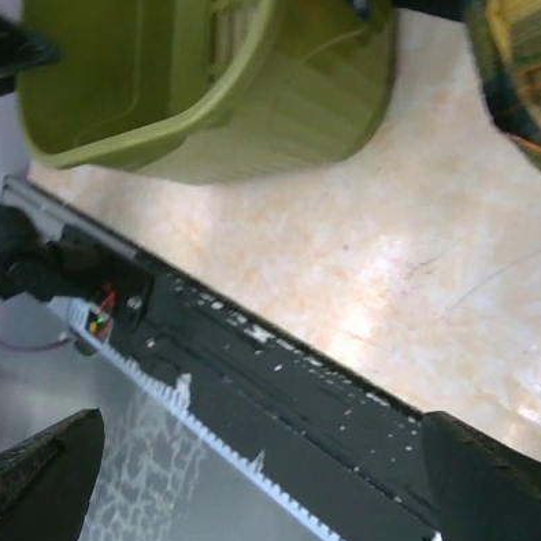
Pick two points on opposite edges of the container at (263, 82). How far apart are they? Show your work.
Actual size ≈ 29.5 cm
Edge pixels: (18, 91), (389, 91)
Size in pixels = 389 − 18 = 371 px
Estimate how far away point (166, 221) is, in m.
0.573
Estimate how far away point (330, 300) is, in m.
0.438
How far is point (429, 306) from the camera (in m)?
0.385
